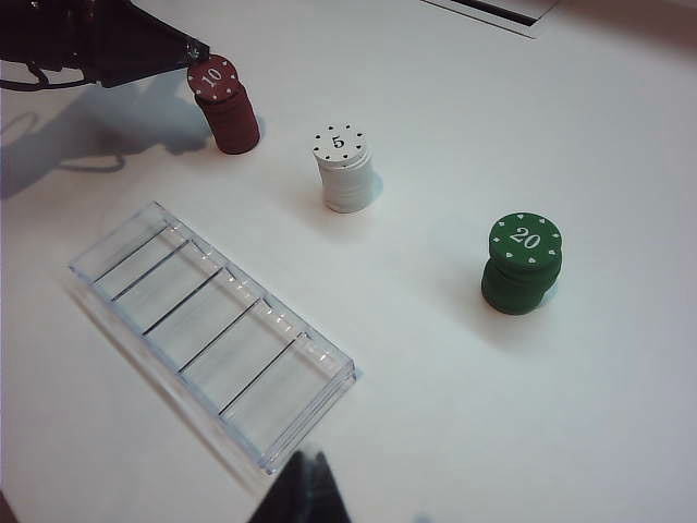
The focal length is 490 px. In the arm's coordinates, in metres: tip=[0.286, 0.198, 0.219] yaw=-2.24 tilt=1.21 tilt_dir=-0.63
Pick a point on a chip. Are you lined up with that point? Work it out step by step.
Chip: pixel (214, 77)
Where the gripper would land, going straight down: below the picture
Error right in the picture ≈ -0.121 m
Error up in the picture ≈ 0.322 m
Picture right, in the arm's axes = (cos(yaw), sin(yaw)) = (cos(-2.24), sin(-2.24)) = (-0.620, -0.784)
Picture up, in the arm's axes = (-sin(yaw), cos(yaw)) = (0.784, -0.620)
Move = error right × picture right + error up × picture up = -0.121 × (-0.620, -0.784) + 0.322 × (0.784, -0.620) = (0.327, -0.105) m
Target = tip + move = (0.286, 0.198) + (0.327, -0.105) = (0.613, 0.093) m
Distance to move = √(0.327² + (-0.105)²) = 0.343 m
Lined up (within 0.02 m)? 0.343 ≥ 0.02, so no
